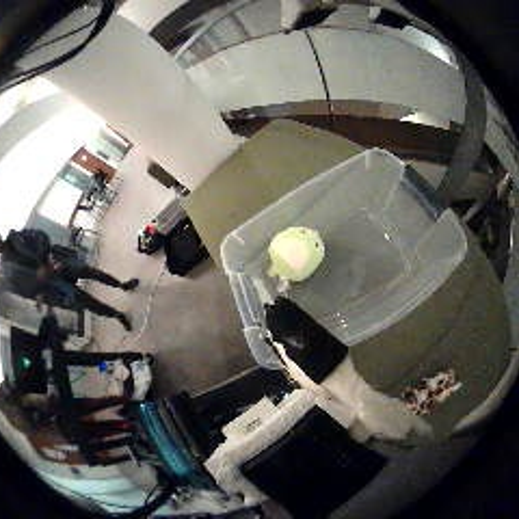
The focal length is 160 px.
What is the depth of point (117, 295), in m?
2.053
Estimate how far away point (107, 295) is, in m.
2.258
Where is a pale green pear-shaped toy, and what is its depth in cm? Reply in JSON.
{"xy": [295, 249], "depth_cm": 36.3}
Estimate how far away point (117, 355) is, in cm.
96.7
